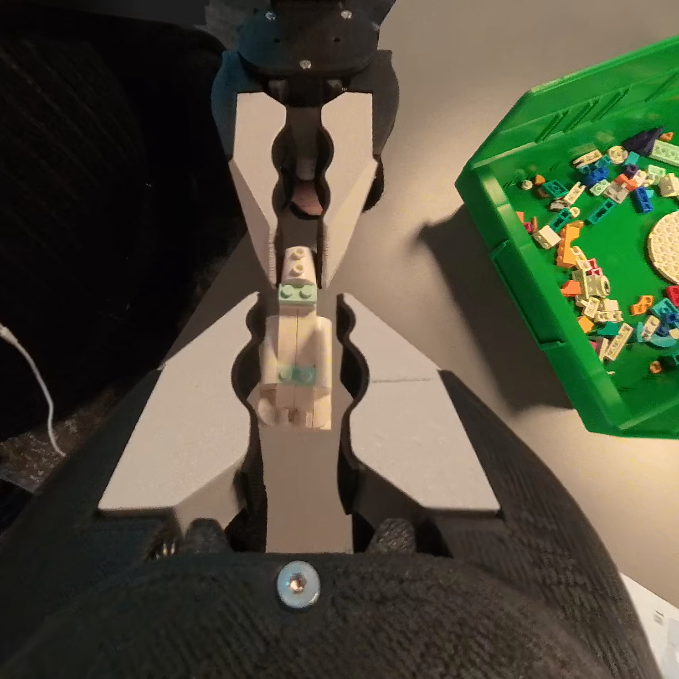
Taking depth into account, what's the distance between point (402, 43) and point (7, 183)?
That's roughly 0.345 meters.
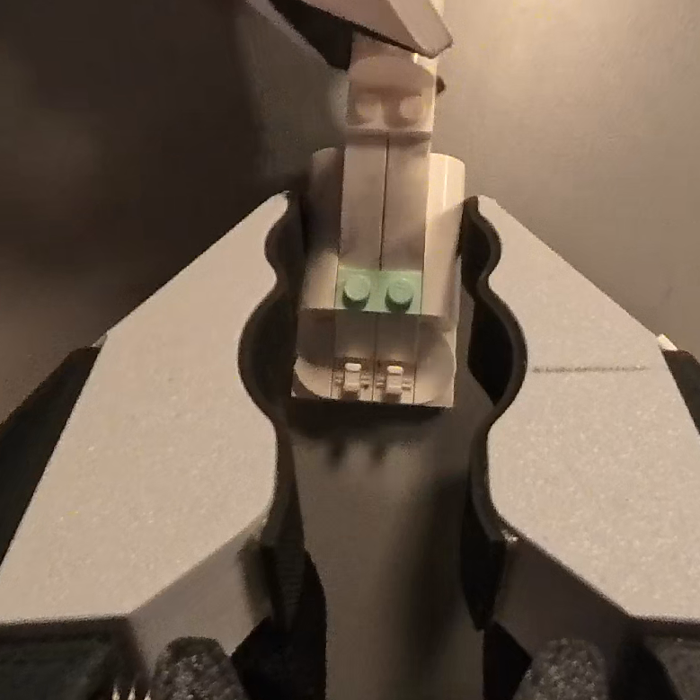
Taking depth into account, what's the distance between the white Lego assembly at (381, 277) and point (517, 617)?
That's roughly 0.071 meters.
